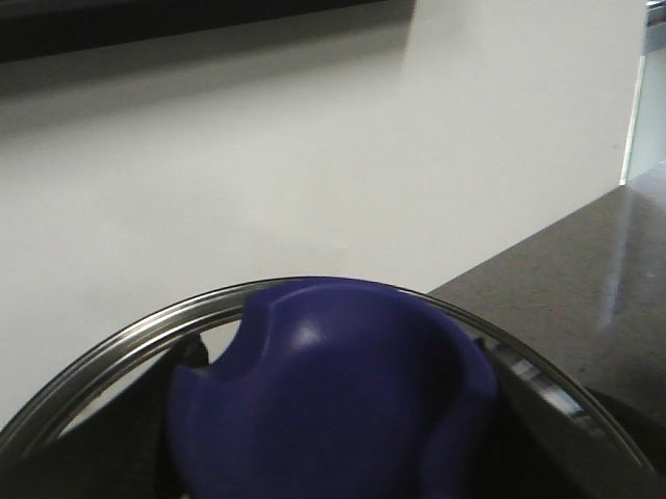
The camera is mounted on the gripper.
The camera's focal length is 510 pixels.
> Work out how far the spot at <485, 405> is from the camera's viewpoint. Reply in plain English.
It's roughly 88 millimetres from the lens.
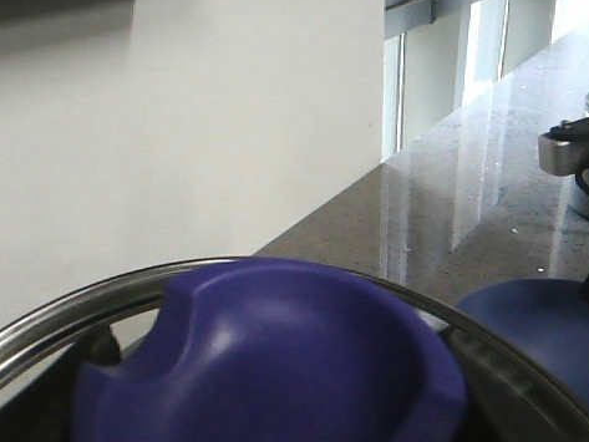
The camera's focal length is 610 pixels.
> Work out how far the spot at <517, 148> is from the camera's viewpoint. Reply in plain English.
It's roughly 862 millimetres from the lens.
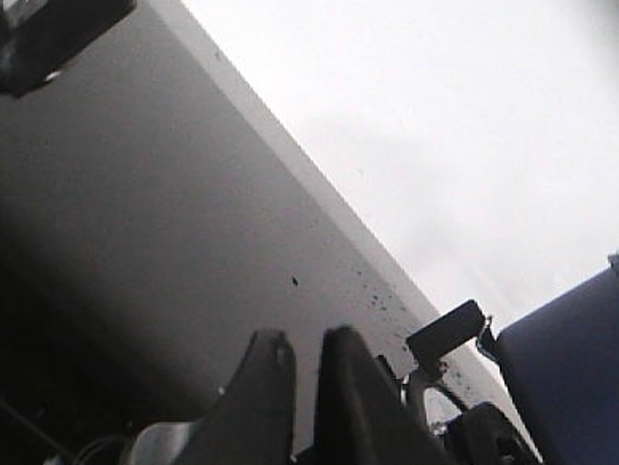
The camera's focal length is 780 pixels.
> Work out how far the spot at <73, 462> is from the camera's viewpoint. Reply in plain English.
It's roughly 203 millimetres from the lens.
